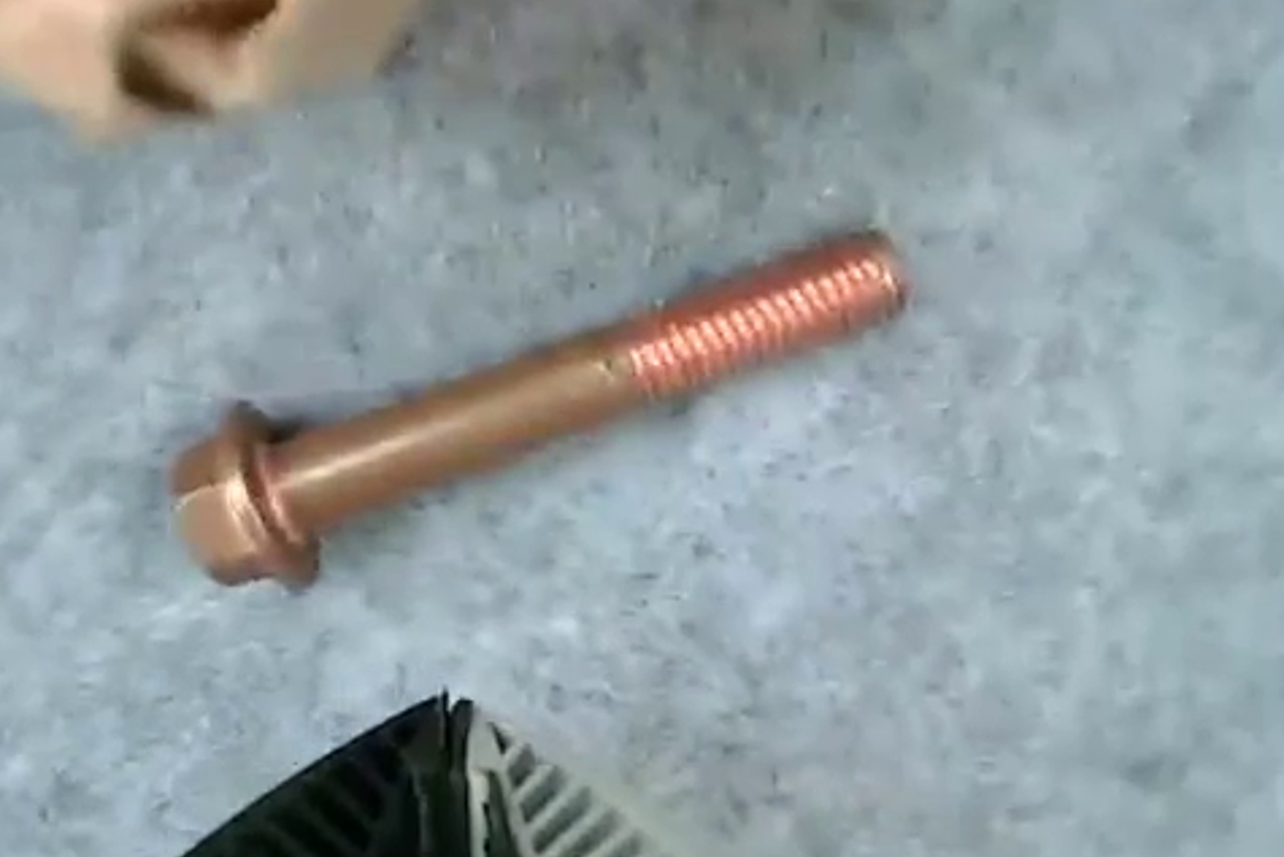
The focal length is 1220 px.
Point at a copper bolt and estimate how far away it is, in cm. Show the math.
Location: (531, 406)
Edges: (180, 522), (891, 316)
Span in pixels = √((891 − 180)² + (522 − 316)²) = 740 px
Real span ≈ 7.5 cm
Distance from the camera = focal length × real span ÷ span in pixels = 1220 × 7.5 ÷ 740 = 12.4 cm
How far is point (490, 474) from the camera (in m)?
0.133
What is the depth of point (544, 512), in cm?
13.4
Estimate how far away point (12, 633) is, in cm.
14.2
